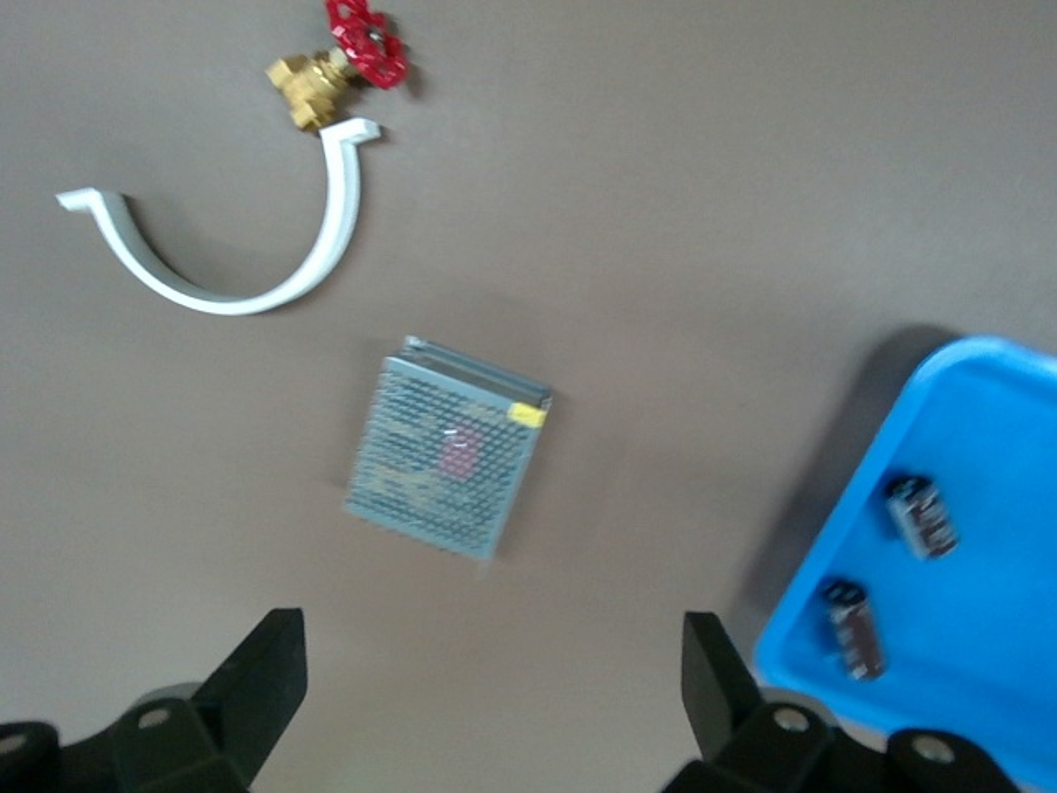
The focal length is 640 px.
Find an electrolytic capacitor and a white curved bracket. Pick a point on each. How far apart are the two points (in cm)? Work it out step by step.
Electrolytic capacitor: pixel (853, 623), depth ≈ 41.4 cm
White curved bracket: pixel (108, 207), depth ≈ 38.7 cm
Gap in the image plane ≈ 53.7 cm
Depth gap = 41.4 − 38.7 = 2.7 cm
Distance = √(gap in the image plane² + depth gap²) = √(53.7² + 2.7²) = 53.8 cm
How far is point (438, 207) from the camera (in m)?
0.39
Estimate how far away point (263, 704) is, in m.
0.13
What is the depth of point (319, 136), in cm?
38.1
